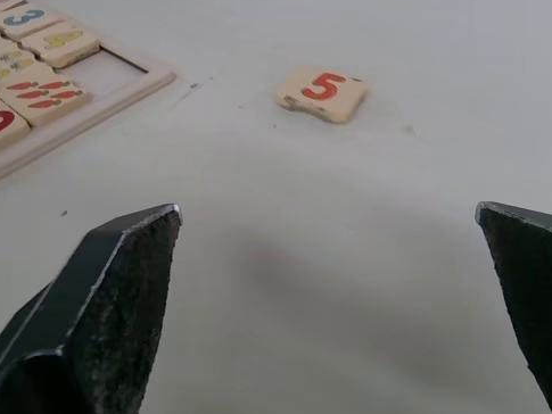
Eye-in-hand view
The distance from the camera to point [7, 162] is 17.0 centimeters.
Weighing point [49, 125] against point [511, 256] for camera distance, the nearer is point [511, 256].
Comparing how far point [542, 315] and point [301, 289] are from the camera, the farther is point [301, 289].
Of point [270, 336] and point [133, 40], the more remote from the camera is point [133, 40].
